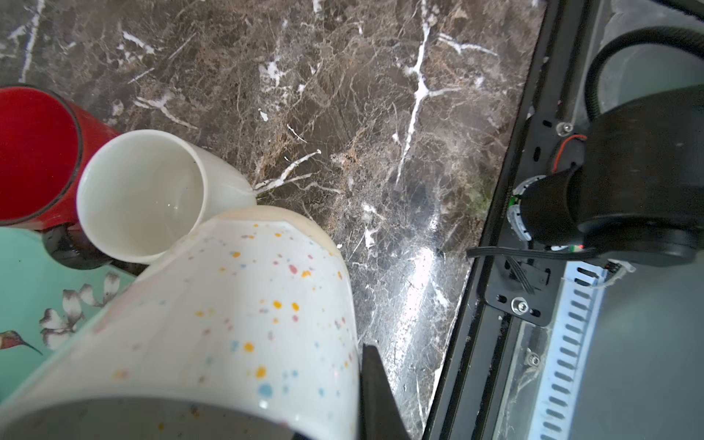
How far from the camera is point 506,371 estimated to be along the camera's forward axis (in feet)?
0.78

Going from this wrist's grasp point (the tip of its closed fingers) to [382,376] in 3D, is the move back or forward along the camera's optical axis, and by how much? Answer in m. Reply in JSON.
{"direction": "back", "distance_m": 0.019}

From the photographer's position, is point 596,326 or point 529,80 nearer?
point 596,326

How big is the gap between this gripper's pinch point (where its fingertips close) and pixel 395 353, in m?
0.16

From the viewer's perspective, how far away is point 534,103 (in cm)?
27.4

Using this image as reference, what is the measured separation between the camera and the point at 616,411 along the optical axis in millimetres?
236

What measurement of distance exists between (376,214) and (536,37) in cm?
27.4

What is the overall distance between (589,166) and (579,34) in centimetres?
24.3

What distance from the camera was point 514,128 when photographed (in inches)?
10.58

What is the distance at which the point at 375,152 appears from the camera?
0.26 m

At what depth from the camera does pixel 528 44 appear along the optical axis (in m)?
0.28

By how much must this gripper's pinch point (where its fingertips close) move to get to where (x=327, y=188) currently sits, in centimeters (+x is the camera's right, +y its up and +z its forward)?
(-2.2, 8.0, 15.6)

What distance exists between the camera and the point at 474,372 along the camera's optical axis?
0.774 feet

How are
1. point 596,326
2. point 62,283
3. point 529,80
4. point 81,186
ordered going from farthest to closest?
point 529,80, point 596,326, point 62,283, point 81,186

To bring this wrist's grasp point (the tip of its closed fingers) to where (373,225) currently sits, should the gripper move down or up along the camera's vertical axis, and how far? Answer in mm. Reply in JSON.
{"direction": "up", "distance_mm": 45}

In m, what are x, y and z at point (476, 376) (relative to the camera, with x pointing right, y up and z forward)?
(0.122, -0.141, 0.235)

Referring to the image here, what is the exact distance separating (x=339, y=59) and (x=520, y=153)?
215mm

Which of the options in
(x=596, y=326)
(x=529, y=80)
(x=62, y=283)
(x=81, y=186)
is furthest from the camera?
(x=529, y=80)

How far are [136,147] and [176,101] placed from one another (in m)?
0.12

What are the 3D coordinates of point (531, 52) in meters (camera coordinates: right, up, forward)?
(0.210, 0.180, 0.283)

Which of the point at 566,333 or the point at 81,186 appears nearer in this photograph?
the point at 81,186

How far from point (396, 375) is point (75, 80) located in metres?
0.42

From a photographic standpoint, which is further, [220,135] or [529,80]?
[529,80]

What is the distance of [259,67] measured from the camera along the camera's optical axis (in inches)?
10.33

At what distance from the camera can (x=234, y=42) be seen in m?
0.26

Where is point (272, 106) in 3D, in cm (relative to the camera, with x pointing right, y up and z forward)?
(-8.0, 11.1, 25.8)

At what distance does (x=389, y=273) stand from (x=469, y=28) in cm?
27.6
